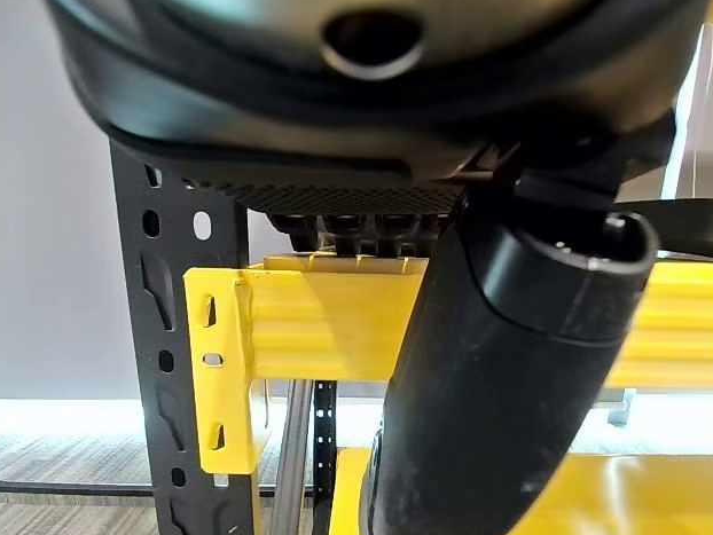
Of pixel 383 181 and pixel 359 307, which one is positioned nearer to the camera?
pixel 383 181

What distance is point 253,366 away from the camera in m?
0.175

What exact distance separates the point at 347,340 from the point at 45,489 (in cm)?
122.2

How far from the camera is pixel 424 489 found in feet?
0.229

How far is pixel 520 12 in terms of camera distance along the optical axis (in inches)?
1.63

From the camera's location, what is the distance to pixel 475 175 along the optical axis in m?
0.062

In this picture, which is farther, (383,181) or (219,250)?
(219,250)

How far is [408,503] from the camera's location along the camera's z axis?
0.073 metres

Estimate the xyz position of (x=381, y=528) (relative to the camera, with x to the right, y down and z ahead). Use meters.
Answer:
(0.006, 0.064, 0.080)

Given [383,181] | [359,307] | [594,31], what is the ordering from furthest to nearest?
[359,307] → [383,181] → [594,31]

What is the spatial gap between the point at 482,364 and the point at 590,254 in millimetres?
26

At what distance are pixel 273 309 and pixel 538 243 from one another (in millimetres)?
138

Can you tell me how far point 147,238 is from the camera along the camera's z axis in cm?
17.3

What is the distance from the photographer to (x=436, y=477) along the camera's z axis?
6.8 centimetres

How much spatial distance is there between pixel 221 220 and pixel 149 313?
0.204 ft

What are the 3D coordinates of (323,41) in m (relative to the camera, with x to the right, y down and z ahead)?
(-0.004, -0.029, 0.046)

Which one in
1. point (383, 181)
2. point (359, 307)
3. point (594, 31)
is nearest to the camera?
point (594, 31)

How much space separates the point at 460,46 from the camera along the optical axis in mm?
46

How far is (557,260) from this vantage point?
5.1 centimetres

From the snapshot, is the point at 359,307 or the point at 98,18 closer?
the point at 98,18

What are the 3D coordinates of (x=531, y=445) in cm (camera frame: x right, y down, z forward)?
(3.2, 3.3, 6.0)

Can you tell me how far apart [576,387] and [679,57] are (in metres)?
0.052

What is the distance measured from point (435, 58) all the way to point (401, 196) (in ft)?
0.094
